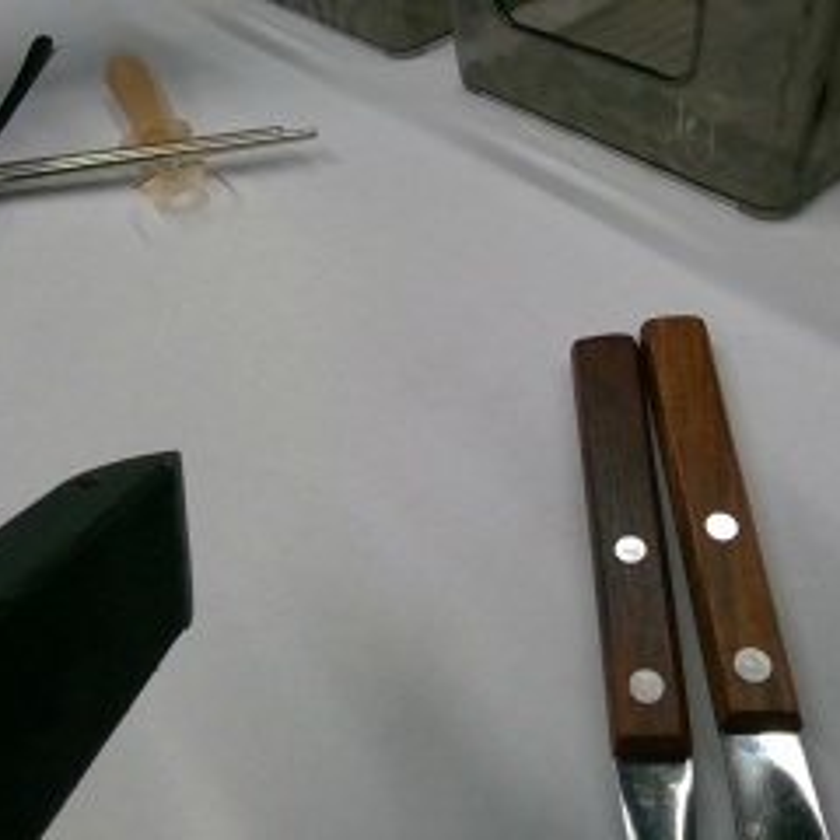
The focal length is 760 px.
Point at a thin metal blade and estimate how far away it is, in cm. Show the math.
Position in the image: (761, 754)
Endpoints: (731, 795), (810, 781)
Size in the image = √((810 - 731)² + (795 - 781)²) = 80 px
True size ≈ 1.2 cm
Depth = focal length × true size / size in the image = 760 × 1.2 / 80 = 11.4 cm
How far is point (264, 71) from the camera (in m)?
0.33
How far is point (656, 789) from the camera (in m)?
0.12
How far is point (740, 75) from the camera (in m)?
0.20
